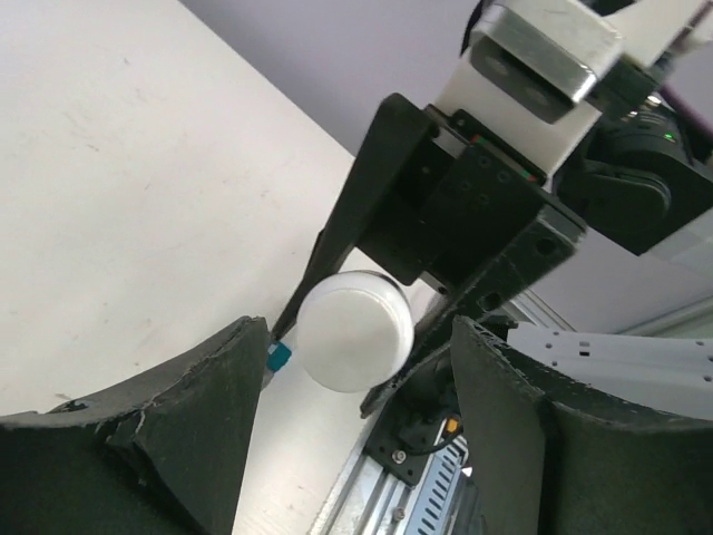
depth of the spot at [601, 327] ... 0.716 meters.
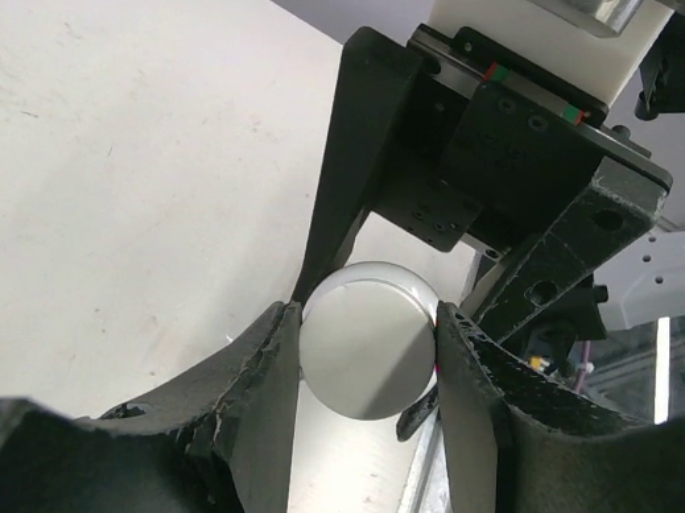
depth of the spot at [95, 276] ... 0.399 meters.
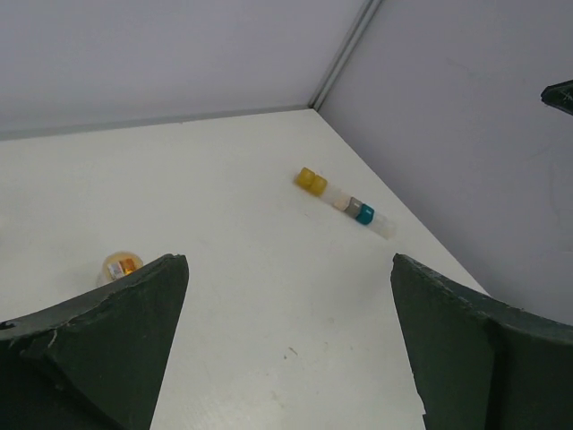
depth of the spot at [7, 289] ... 0.386 meters.
